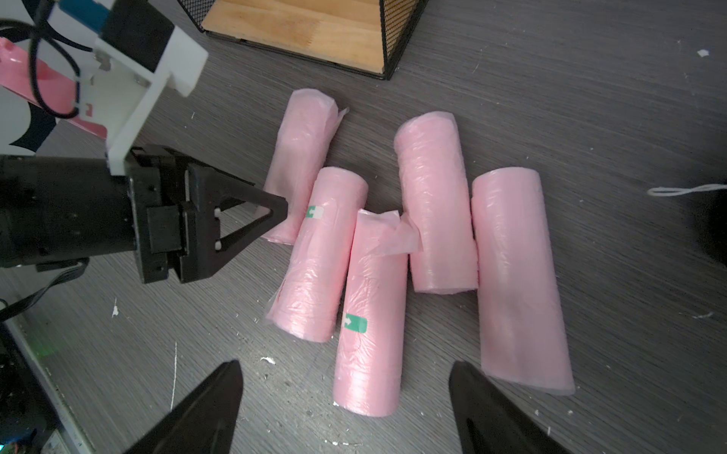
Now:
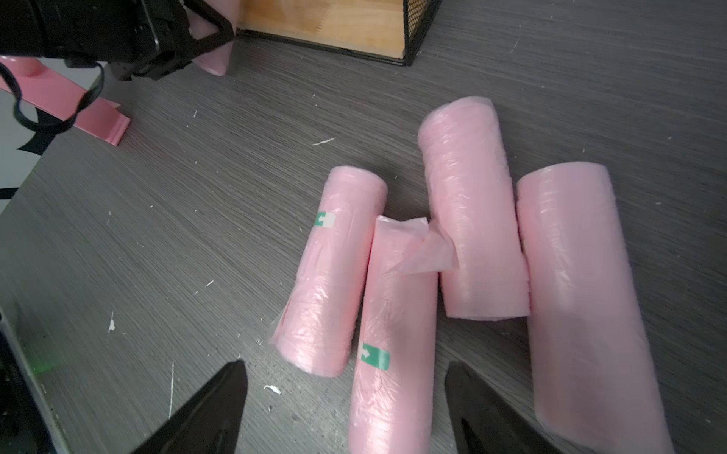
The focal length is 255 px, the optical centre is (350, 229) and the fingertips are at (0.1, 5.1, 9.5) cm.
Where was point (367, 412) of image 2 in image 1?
[349, 367]
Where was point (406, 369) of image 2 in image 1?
[381, 332]
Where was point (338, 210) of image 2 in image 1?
[326, 204]
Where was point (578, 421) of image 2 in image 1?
[508, 365]
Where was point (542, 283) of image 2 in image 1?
[487, 262]
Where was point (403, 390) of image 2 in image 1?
[378, 348]
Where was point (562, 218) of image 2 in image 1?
[502, 211]
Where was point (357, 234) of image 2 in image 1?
[341, 224]
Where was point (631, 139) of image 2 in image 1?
[563, 149]
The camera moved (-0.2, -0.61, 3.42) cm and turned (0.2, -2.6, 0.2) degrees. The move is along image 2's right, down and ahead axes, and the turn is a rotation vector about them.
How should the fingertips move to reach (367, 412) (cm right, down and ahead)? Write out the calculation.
Same point in image 1: (349, 367)
Lens distortion: small
Without the rotation = (349, 367) rotated by (-0.2, 2.6, -0.2) degrees = (361, 368)
Shift in y = 368 − 412 = -44 px
Pixels from centre = 368 − 229 = 139 px
Depth = (focal length × move down − pixels from centre × move ahead) / shift = (255 × (-0.61) − 139 × 3.42) / (-44) = (-155.55 − 475.38) / (-44) = -630.93 / (-44) = 14.3 cm
Right of the camera ≈ 1.0 cm
Down from the camera ≈ 9.6 cm
Offset = (right, down, depth) − fingertips = (1.0, 9.6, 14.3) − (0.1, 5.1, 9.5) = (0.9, 4.5, 4.8) cm
Between the fingers? no
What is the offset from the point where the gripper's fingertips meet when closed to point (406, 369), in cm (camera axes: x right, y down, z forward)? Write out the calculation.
Same point in image 1: (381, 332)
Lens distortion: small
Without the rotation = (381, 332) rotated by (-0.2, 2.6, -0.2) degrees = (393, 334)
Shift in y = 334 − 369 = -35 px
Pixels from centre = 334 − 229 = 105 px
Depth = (focal length × move down − pixels from centre × move ahead) / shift = (255 × (-0.61) − 105 × 3.42) / (-35) = (-155.55 − 359.1) / (-35) = -514.65 / (-35) = 14.7 cm
Right of the camera ≈ 3.3 cm
Down from the camera ≈ 7.6 cm
Offset = (right, down, depth) − fingertips = (3.3, 7.6, 14.7) − (0.1, 5.1, 9.5) = (3.2, 2.5, 5.2) cm
Between the fingers? no
